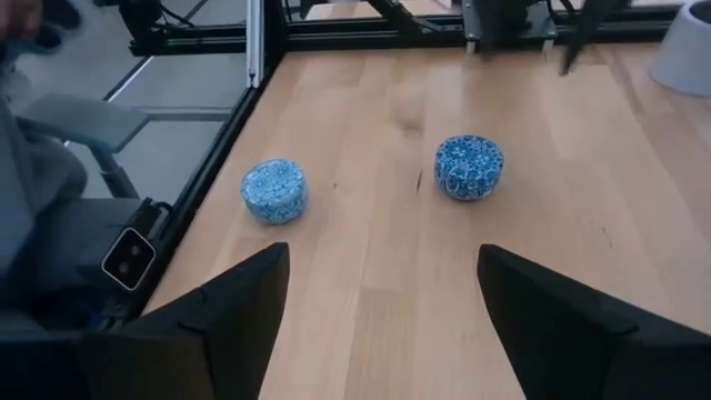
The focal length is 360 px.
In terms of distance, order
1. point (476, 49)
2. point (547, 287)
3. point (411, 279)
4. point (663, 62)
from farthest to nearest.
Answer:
point (476, 49), point (663, 62), point (411, 279), point (547, 287)

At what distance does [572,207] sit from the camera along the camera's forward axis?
1.095ft

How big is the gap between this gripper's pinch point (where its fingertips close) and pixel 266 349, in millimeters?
43

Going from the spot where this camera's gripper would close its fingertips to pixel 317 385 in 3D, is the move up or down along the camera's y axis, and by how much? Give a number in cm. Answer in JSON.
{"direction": "down", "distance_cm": 11.5}

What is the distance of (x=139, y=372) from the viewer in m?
0.044

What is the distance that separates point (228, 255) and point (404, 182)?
18.9 centimetres

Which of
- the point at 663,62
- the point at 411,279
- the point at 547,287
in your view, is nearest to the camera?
the point at 547,287

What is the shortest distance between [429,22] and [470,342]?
47.6 cm

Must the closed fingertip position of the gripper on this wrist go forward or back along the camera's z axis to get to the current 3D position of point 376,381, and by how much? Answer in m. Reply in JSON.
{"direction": "forward", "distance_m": 0.145}

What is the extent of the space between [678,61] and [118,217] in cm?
61.6

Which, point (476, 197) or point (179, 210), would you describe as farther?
point (179, 210)

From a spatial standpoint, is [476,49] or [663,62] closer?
[663,62]

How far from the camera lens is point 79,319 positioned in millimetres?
305

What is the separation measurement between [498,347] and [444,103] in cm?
30.1

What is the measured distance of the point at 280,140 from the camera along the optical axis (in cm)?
44.5

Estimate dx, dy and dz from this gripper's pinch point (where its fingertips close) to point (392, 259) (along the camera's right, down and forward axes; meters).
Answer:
(0.023, 0.036, 0.208)

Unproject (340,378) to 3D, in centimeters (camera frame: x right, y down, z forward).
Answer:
(-1.0, 13.0, 25.8)

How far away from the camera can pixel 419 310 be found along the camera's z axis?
0.933 feet

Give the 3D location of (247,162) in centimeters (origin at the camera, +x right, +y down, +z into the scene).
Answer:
(-12.6, -4.1, 42.5)

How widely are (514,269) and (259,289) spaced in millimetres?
60

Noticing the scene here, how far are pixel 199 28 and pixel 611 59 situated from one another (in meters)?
0.648

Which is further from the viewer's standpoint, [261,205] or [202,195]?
[202,195]

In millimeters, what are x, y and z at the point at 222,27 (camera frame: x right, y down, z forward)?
(-230, -297, 628)

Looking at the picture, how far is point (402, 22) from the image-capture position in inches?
21.31

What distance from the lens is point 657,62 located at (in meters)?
0.439

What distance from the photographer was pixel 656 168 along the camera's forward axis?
35.3cm

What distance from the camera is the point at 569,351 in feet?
0.224
